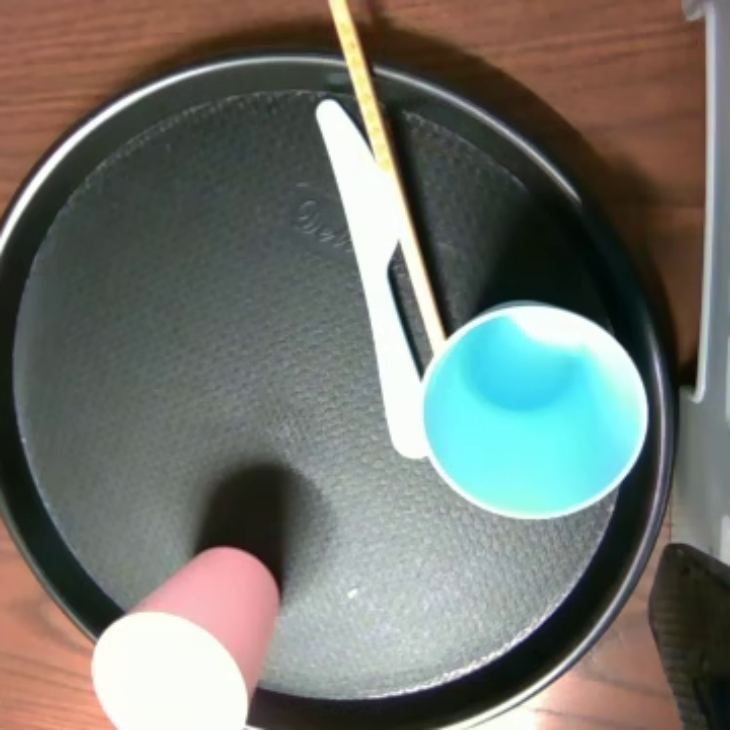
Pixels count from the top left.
### How big a vertical shift, in the end effector's frame, aims the gripper at the utensil at (359,181)? (in centimeters)
up by 2.1 cm

### How far off is the light blue cup from the hand's fingertips? (in centimeters)
22.7 cm

### How far apart sideways are the gripper tips and the round tray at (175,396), and in what direction? (in centimeters)
left by 7.8 cm

### Along the approach axis only, how far from the fingertips to the utensil at (359,181)? (in centimeters)
23.5 cm

### gripper to the utensil at (359,181): go left or go right?
right

### Does the TCP fall short of the round tray after 60 cm along its heading? Write 1 for yes and 0 for no.
0

